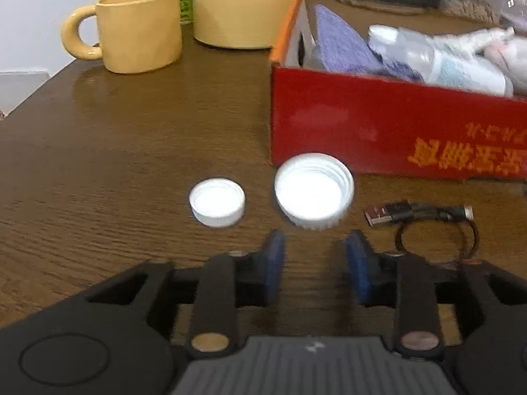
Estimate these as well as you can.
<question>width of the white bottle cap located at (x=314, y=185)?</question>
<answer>Somewhere near 4.3 centimetres.</answer>
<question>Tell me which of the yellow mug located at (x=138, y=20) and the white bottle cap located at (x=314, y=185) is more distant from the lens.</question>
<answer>Looks like the yellow mug.</answer>
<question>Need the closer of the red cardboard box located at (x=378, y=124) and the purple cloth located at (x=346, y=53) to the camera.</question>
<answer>It's the red cardboard box.</answer>
